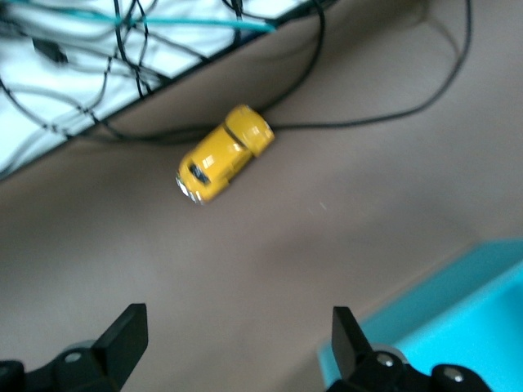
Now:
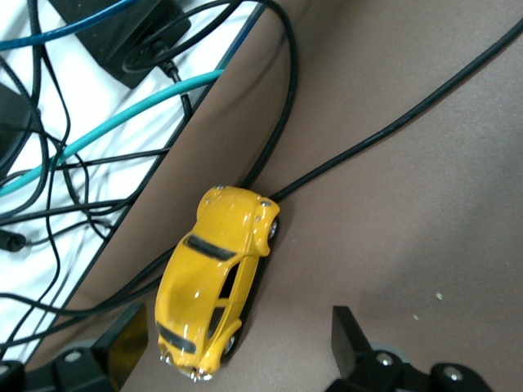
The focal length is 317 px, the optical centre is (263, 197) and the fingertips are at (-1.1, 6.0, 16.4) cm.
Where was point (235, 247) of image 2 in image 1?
[248, 144]
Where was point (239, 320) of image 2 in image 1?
[228, 182]
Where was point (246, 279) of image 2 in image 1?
[243, 163]
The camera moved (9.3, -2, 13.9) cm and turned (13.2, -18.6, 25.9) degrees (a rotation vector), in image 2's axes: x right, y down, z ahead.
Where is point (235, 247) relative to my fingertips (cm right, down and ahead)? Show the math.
Same point in image 1: (248, 144)
Lens distortion: small
Without the rotation = (248, 144) rotated by (-13.2, 18.6, -25.9) degrees = (344, 204)
Shift in x = 344 - 235 = 109 px
Pixels from centre = 344 - 263 = 81 px
Depth = (focal length * move right - pixels from centre * move ahead) / shift = (317 * 9.3 - 81 * 13.9) / 109 = (2948.1 - 1125.9) / 109 = 1822.2 / 109 = 16.7 cm
Right of the camera = (x - centre x) * depth / focal length = (235 - 263) * 16.7 / 317 = -1.5 cm
Down from the camera = (y - centre y) * depth / focal length = (247 - 197) * 16.7 / 317 = 2.6 cm
Offset = (right, down, depth) - fingertips = (-1.5, 2.6, 16.7) - (-1.1, 6.0, 16.4) = (-0.4, -3.4, 0.3) cm
Between the fingers? no
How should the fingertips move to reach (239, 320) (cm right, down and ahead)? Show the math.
Same point in image 1: (228, 182)
Lens distortion: small
Without the rotation = (228, 182) rotated by (-13.2, 18.6, -25.9) degrees = (343, 248)
Shift in x = 343 - 239 = 104 px
Pixels from centre = 343 - 263 = 80 px
Depth = (focal length * move right - pixels from centre * move ahead) / shift = (317 * 9.3 - 80 * 13.9) / 104 = (2948.1 - 1112) / 104 = 1836.1 / 104 = 17.7 cm
Right of the camera = (x - centre x) * depth / focal length = (239 - 263) * 17.7 / 317 = -1.3 cm
Down from the camera = (y - centre y) * depth / focal length = (320 - 197) * 17.7 / 317 = 6.9 cm
Offset = (right, down, depth) - fingertips = (-1.3, 6.9, 17.7) - (-1.1, 6.0, 16.4) = (-0.2, 0.9, 1.3) cm
Between the fingers? maybe
